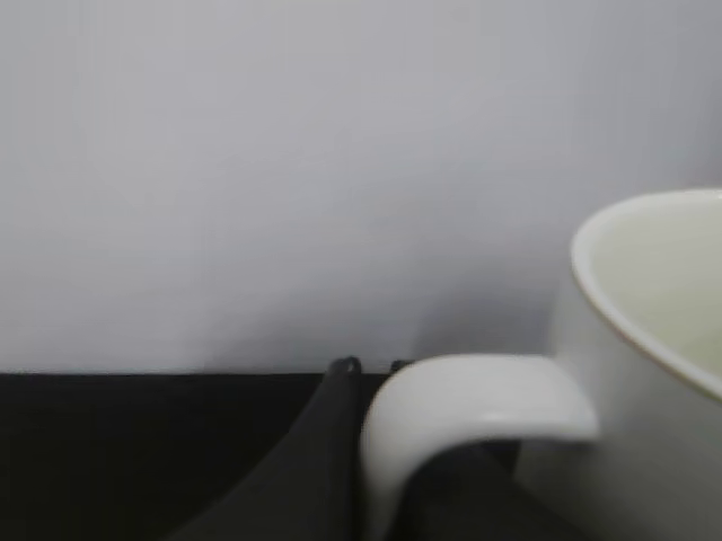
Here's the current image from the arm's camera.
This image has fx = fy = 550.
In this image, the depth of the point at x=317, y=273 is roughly 25 centimetres.
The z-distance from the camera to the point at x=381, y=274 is 25 centimetres.
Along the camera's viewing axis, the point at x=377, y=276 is 25 centimetres out.
